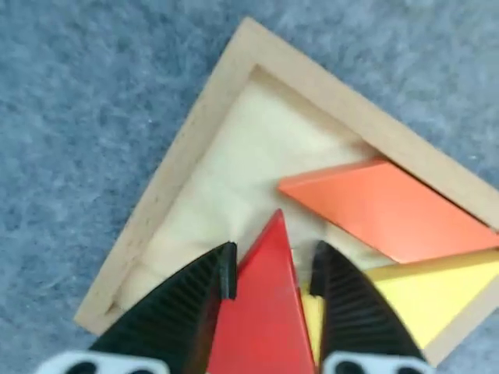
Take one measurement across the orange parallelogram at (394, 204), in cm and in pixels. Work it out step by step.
Real size ≈ 2.8 cm
Endpoints: (369, 246), (411, 176)
Apparent size = √((411 - 369)² + (246 - 176)²) = 82 px
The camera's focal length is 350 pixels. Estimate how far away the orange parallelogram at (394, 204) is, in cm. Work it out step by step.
Distance from the camera = focal length × real size / apparent size = 350 × 2.8 / 82 = 12.0 cm
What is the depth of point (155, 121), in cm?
12.5
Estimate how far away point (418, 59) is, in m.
0.115
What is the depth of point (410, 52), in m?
0.114
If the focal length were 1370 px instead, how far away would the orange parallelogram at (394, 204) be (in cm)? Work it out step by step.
Distance from the camera = focal length × real size / apparent size = 1370 × 2.8 / 82 = 46.8 cm
